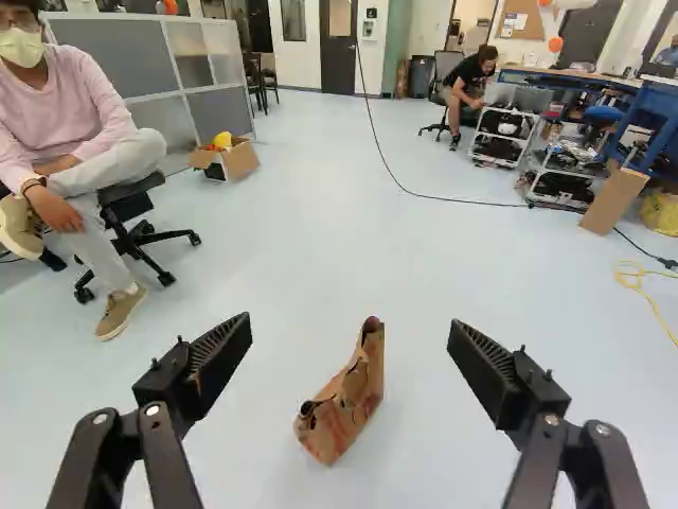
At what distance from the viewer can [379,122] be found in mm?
4202

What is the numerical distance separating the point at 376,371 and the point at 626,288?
62.24 inches

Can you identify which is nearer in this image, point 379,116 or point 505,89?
point 505,89

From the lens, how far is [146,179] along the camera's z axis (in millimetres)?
1065

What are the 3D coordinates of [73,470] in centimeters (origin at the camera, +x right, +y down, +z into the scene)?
(-9.2, 6.9, 7.9)

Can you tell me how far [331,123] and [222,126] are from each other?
6.459 ft

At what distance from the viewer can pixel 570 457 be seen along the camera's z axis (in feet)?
0.33

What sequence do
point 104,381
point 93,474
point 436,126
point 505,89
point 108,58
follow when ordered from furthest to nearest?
point 436,126
point 505,89
point 108,58
point 104,381
point 93,474

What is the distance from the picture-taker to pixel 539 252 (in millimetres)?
1609

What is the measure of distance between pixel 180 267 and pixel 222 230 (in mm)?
384

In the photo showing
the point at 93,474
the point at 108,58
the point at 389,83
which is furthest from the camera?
the point at 389,83

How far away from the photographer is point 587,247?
1.67 metres

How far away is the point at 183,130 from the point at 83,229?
1.86 m

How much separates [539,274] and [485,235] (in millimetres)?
411

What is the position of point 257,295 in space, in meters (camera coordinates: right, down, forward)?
(-0.460, 0.159, 1.273)

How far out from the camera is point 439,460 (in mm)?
781

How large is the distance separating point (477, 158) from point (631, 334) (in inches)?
88.92

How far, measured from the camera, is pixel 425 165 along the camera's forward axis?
107.91 inches

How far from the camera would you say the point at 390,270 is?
144.2 cm

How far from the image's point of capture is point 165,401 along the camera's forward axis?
10.5 centimetres

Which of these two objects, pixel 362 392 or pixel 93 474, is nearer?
pixel 93 474

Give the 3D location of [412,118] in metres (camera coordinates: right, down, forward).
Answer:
(1.116, -2.586, 4.527)

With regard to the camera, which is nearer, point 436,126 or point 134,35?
point 134,35
